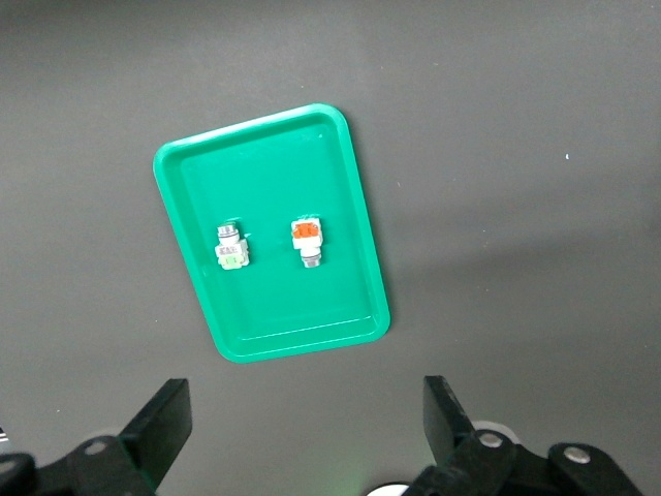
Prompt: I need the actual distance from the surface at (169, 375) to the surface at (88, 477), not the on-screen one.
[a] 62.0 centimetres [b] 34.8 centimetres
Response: a

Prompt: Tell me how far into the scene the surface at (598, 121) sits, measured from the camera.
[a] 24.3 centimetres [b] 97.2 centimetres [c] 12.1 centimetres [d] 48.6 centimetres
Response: d

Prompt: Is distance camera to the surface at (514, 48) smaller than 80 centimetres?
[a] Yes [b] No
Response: a

